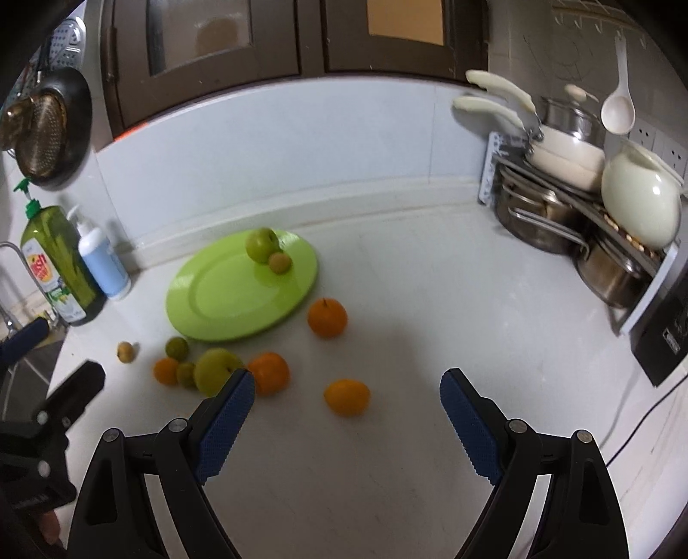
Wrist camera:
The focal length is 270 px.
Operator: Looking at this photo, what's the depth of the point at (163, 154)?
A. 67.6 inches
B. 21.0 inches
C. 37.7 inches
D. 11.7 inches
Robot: D.
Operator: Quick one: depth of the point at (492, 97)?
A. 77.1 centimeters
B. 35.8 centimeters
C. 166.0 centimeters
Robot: B.
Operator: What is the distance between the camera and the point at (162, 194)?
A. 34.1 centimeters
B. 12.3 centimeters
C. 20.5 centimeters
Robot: A.
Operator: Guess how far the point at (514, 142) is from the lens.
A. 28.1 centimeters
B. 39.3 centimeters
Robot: B.
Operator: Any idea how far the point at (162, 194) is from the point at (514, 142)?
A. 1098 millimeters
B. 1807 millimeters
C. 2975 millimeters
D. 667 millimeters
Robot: D.
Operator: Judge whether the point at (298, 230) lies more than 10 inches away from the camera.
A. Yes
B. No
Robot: A.
